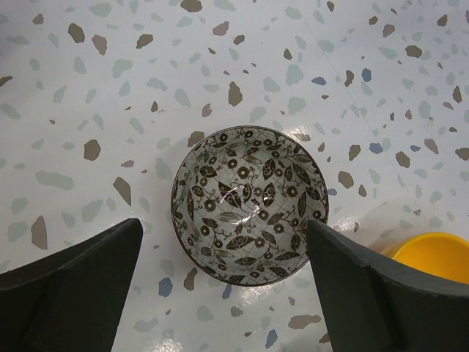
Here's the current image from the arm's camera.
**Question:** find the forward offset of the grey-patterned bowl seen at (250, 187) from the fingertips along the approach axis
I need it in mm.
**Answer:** roughly 85 millimetres

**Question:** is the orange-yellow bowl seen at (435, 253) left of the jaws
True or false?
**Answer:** false

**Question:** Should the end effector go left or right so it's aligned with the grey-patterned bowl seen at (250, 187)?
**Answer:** right

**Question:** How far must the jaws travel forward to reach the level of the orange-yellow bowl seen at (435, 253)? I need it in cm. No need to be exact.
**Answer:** roughly 3 centimetres

